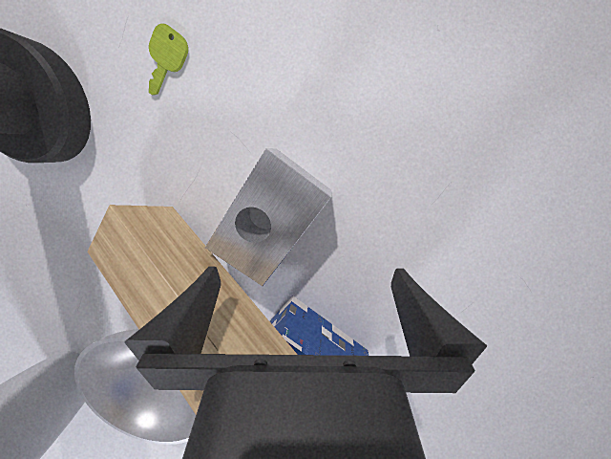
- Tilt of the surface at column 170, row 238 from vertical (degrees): 0°
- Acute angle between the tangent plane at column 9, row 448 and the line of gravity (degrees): 3°
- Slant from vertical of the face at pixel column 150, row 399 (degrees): 42°
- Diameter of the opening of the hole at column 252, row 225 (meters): 0.027m
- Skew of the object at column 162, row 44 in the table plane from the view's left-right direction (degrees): 55°
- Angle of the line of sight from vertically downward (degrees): 19°
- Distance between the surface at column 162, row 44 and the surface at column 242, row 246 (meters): 0.153m
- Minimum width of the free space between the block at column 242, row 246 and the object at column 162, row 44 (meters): 0.088m
